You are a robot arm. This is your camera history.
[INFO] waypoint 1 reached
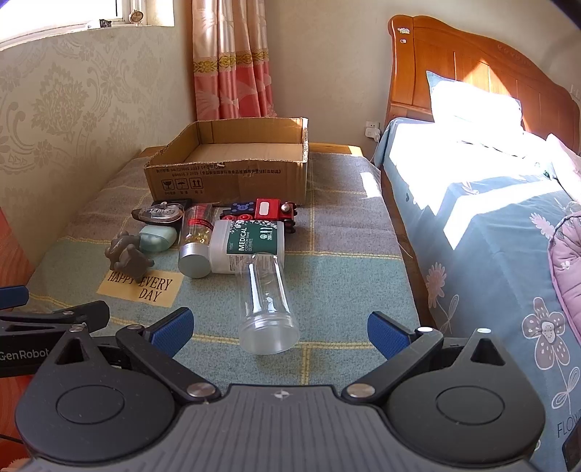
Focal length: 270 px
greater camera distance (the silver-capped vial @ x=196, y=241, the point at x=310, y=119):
the point at x=310, y=119
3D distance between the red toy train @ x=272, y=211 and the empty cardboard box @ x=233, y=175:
9.7cm
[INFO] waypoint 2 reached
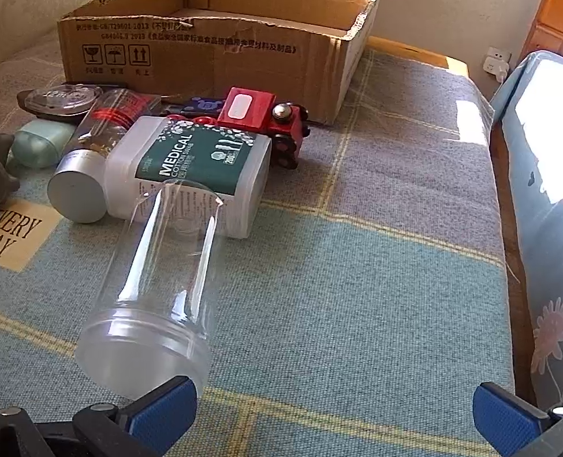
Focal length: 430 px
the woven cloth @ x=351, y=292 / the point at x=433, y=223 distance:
8.5cm
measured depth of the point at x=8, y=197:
26.1cm
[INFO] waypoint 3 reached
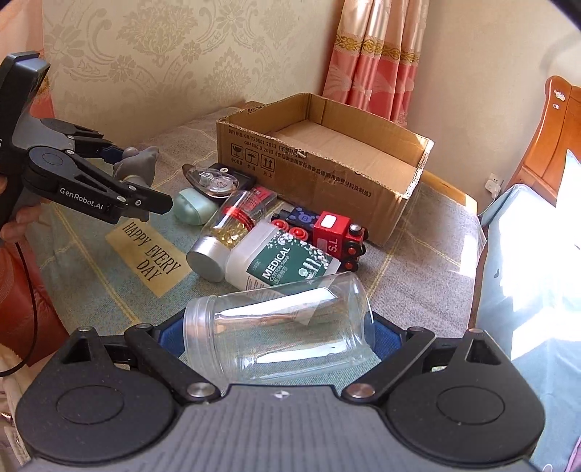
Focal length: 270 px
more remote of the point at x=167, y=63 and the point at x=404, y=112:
the point at x=404, y=112
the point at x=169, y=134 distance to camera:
43.3cm
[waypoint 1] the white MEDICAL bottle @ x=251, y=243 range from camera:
29.7cm
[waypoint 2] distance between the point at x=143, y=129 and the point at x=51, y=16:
45.9cm
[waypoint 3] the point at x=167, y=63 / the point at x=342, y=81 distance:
65.5cm
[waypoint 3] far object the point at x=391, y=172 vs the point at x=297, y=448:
the point at x=391, y=172
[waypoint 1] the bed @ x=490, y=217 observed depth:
58.7cm
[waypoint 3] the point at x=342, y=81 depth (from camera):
80.5cm
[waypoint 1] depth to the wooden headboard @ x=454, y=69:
101.7cm
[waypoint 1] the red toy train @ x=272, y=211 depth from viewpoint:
33.3cm
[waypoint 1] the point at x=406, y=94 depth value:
115.2cm
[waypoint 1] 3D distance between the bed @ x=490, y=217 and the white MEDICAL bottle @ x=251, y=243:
68.8cm
